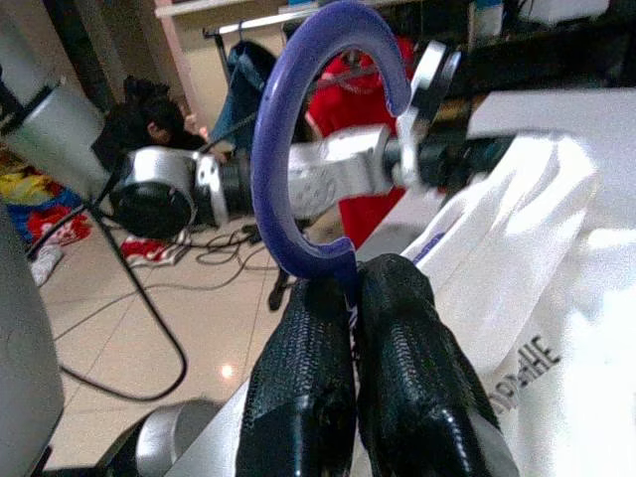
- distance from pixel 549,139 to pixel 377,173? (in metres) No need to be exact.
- 0.14 metres
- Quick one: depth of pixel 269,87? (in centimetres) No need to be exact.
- 7 centimetres
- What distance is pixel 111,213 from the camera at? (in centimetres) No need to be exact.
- 33 centimetres
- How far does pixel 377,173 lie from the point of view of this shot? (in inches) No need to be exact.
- 15 inches
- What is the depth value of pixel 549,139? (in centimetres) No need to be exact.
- 28 centimetres
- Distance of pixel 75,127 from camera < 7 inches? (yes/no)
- no
